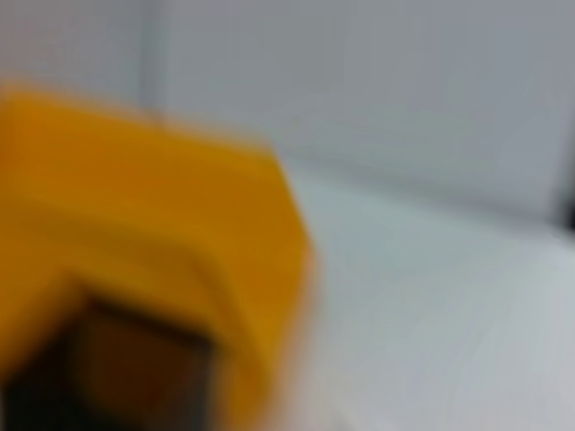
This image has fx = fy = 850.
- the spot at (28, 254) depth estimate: 44.2 cm
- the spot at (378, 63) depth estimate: 80.1 cm
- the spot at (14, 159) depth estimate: 54.4 cm
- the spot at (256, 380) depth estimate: 43.5 cm
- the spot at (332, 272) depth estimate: 67.8 cm
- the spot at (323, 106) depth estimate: 83.1 cm
